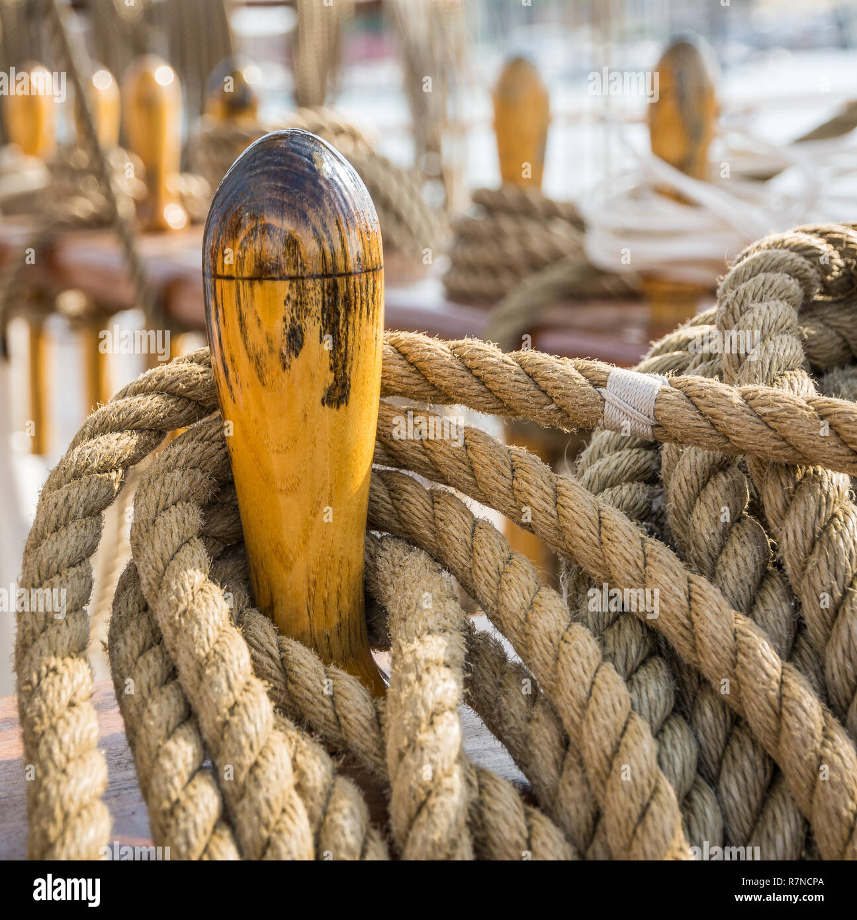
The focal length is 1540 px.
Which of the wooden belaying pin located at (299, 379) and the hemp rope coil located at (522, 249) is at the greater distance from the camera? The hemp rope coil, it's more distant.
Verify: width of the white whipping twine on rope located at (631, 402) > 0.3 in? Yes.
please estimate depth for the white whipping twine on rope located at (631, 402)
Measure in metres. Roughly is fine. Approximately 0.55 m.
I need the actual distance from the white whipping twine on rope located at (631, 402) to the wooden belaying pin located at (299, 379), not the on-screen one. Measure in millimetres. Around 128 mm.
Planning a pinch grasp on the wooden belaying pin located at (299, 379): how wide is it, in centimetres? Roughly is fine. roughly 5 cm
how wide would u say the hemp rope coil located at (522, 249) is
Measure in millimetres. Maybe 133 mm.
